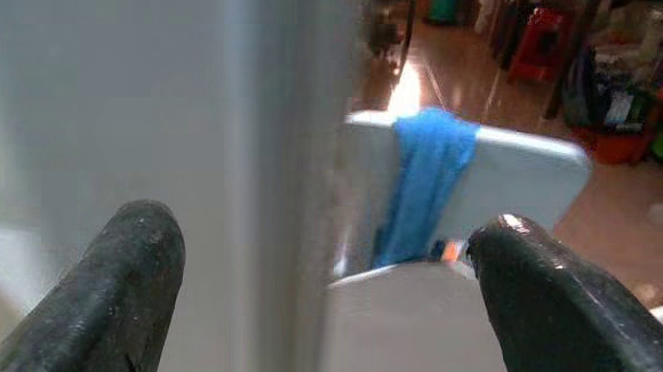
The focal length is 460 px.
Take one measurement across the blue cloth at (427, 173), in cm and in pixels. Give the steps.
True size ≈ 23.7 cm
Edge pixels: (415, 259), (438, 108)
Size in pixels = √((438 - 415)² + (259 - 108)²) = 153 px
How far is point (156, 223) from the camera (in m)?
0.089
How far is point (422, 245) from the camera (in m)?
0.727
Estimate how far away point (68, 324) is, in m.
0.060
